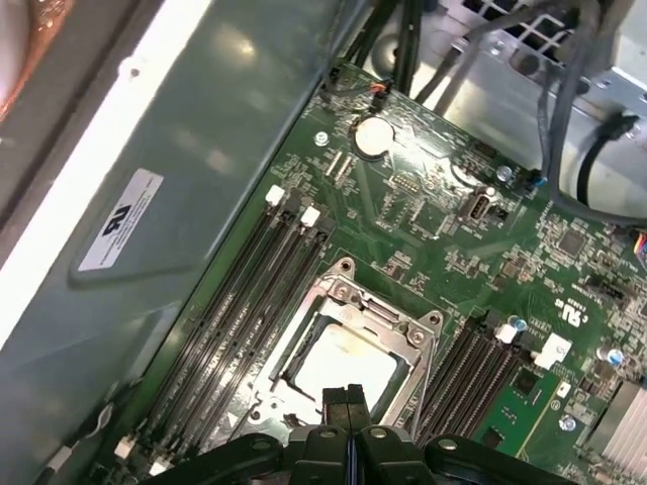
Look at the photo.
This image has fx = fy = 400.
camera range to the surface at (364, 214): 216 mm
the surface at (623, 330) distance from lens: 218 mm
the surface at (112, 458) range from camera: 214 mm
more remote of the surface at (406, 89) and the surface at (259, 134): the surface at (406, 89)
depth to the surface at (101, 411): 191 mm
Distance (the surface at (232, 284), the surface at (112, 458)): 115 mm
lens-to-surface at (232, 284) distance: 213 mm
3D dist the surface at (259, 134) to the surface at (101, 411): 152 mm
